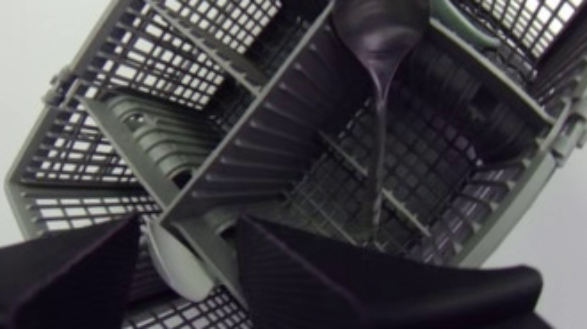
Q1. With pixel (116, 98) as zero, what's the depth of pixel (404, 100)? Tell me briefly.
A1. 37 mm, approximately.

Q2. distance camera the spoon at (381, 20)
Tell me briefly.
A2. About 104 mm.

Q3. How far does the camera sit from pixel (507, 70)? Tell me briefly.
A3. I'd estimate 185 mm.

Q4. camera to pixel (244, 47) distance pls
Tell me briefly.
A4. Approximately 217 mm.

